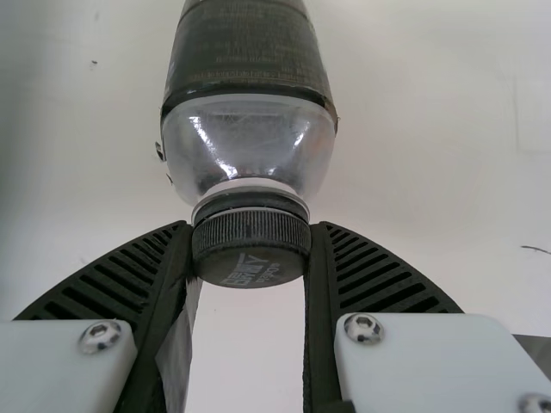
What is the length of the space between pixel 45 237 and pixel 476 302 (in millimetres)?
268

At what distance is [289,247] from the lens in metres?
0.102

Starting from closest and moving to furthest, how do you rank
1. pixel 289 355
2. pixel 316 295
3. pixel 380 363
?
pixel 380 363, pixel 316 295, pixel 289 355

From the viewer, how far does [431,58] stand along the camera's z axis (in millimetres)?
234

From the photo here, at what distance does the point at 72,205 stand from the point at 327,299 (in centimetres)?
17.5

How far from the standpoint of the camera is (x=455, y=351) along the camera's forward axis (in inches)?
2.43

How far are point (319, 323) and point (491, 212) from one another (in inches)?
7.82

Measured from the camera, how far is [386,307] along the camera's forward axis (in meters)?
0.082

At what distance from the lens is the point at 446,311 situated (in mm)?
79

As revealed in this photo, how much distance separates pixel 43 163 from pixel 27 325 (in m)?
0.165

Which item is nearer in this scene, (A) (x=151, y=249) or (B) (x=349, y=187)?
(A) (x=151, y=249)

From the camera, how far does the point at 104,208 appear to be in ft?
0.652

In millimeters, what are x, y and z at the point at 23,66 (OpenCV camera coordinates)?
(-155, -83, 205)

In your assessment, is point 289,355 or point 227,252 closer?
point 227,252

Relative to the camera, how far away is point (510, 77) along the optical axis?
0.239 metres

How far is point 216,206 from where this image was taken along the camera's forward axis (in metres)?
0.108

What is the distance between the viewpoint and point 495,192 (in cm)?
22.6

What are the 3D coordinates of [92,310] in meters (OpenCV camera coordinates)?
(-0.045, 0.027, 0.083)

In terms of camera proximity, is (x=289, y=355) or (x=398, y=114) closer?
(x=289, y=355)

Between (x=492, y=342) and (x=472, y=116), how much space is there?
212mm

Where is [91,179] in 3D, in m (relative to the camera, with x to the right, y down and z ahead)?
(-0.110, -0.013, 0.200)

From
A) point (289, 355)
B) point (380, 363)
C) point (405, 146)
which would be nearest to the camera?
point (380, 363)

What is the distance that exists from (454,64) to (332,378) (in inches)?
9.60
